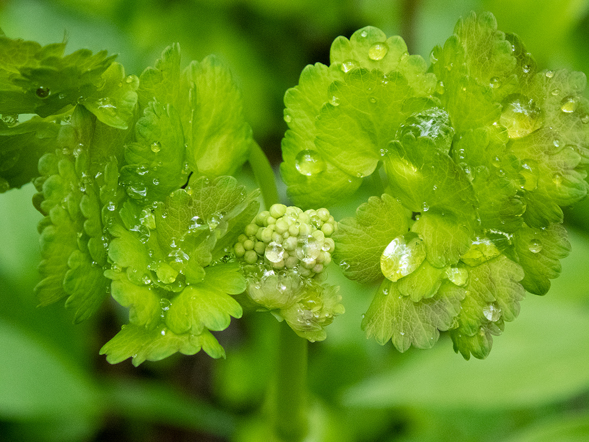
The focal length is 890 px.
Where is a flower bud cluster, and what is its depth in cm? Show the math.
Pixel: (289, 239)
Endpoints: (235, 244), (332, 239)
Apparent size = √((332 − 235)² + (244 − 239)²) = 97 px
Physical size ≈ 1.1 cm
Distance = focal length × physical size ÷ apparent size = 890 × 1.1 ÷ 97 = 10.1 cm
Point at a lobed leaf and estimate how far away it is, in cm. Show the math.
Pixel: (411, 316)
Endpoints: (361, 324), (459, 307)
Apparent size = √((459 − 361)² + (324 − 307)²) = 99 px
Physical size ≈ 1.2 cm
Distance = focal length × physical size ÷ apparent size = 890 × 1.2 ÷ 99 = 10.8 cm
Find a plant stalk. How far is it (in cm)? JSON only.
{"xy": [263, 175], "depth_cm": 11.7}
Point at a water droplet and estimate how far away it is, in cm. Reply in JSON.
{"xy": [429, 127], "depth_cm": 10.3}
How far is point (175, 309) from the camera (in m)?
0.10
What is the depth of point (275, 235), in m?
0.10
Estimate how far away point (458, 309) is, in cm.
10.4
